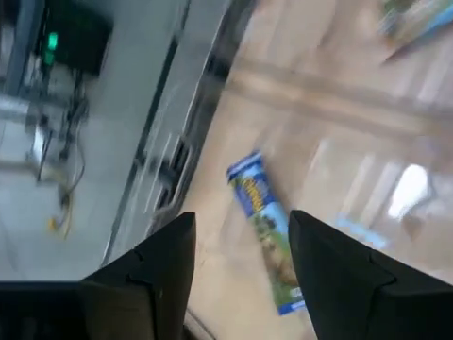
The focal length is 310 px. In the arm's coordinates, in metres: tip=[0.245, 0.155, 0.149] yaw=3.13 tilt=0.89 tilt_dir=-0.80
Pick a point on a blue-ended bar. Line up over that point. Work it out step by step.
Blue-ended bar: pixel (266, 229)
Where the gripper would land: (368, 235)
Offset right in the picture ≈ -0.077 m
Offset up in the picture ≈ 0.006 m
Picture right, in the arm's axes = (cos(yaw), sin(yaw)) = (cos(3.13), sin(3.13)) = (-1.000, 0.012)
Picture up, in the arm's axes = (-sin(yaw), cos(yaw)) = (-0.012, -1.000)
Move = offset right × picture right + offset up × picture up = -0.077 × (-1.000, 0.012) + 0.006 × (-0.012, -1.000) = (0.077, -0.007) m
New position = tip + move = (0.245, 0.155) + (0.077, -0.007) = (0.322, 0.148) m
Distance to move = √(0.077² + (-0.007)²) = 0.077 m
Lined up already (within 0.02 m)? 0.077 ≥ 0.02, so no
